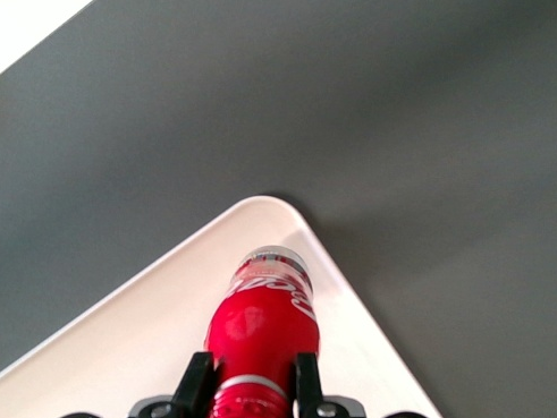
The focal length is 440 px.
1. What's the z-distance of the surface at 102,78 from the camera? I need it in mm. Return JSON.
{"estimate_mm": 340}
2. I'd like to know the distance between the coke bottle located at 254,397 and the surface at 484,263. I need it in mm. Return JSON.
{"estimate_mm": 259}
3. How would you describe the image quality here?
A little soft and grainy
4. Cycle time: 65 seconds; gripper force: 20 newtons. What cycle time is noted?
The noted cycle time is 65 seconds.
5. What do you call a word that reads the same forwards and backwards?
It is called a palindrome.
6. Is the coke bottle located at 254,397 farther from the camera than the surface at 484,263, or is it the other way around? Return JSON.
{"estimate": "surface at 484,263"}
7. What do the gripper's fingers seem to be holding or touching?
The black fingers are on either side of a shiny red container with white script on it, and seem to be gripping it.
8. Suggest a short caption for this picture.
Robot gripper at a red drink container
